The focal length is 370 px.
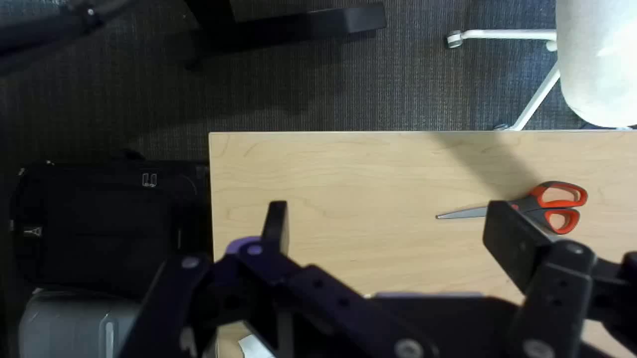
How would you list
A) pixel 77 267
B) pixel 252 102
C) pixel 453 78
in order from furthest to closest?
pixel 453 78 > pixel 252 102 > pixel 77 267

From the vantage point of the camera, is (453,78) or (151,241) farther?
(453,78)

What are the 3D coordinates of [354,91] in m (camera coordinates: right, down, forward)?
(0.113, -0.301, 1.232)

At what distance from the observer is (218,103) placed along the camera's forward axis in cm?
117.8

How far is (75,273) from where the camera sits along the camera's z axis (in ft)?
3.051

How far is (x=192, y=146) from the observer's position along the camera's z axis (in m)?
1.180

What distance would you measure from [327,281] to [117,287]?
102.6cm

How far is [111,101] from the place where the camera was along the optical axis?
1131mm

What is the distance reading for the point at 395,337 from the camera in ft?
0.235

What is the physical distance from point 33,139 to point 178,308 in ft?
4.354

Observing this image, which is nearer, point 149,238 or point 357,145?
point 357,145

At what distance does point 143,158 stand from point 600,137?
44.01 inches

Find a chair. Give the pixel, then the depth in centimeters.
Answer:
(597,65), 82.5 centimeters

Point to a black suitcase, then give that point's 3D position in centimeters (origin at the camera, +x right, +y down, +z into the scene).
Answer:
[109, 223], at (-53.4, 11.1, 92.6)

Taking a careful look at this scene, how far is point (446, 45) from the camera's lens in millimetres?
1256

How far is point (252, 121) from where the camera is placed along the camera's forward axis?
1198 millimetres

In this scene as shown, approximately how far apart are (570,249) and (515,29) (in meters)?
1.425

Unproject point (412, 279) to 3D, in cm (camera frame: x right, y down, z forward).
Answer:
(12.3, 13.3, 48.7)

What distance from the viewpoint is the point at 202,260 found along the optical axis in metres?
0.109
